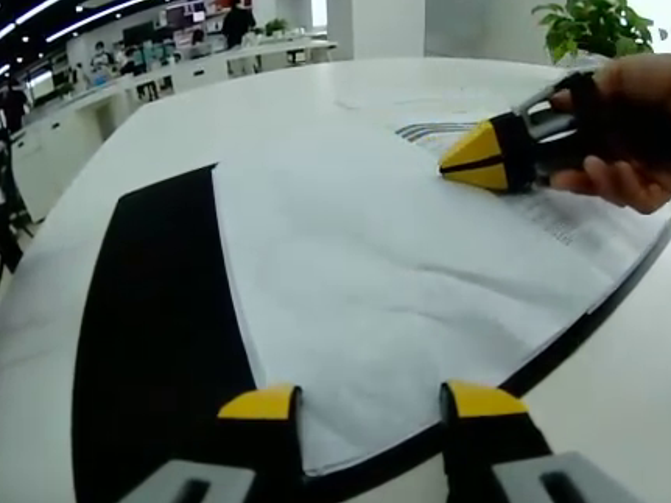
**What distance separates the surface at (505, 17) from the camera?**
206.5 centimetres.

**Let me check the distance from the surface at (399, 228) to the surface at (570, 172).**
12.0 centimetres.

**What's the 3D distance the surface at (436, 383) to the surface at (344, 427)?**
4.1 centimetres.

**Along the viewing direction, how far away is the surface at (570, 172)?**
16.5 centimetres.

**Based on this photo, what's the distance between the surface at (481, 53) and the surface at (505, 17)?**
46.8 centimetres.

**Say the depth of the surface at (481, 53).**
248.4 centimetres.

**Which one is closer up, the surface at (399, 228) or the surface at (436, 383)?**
The surface at (436, 383).

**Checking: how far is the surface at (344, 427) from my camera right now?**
11.3 centimetres.

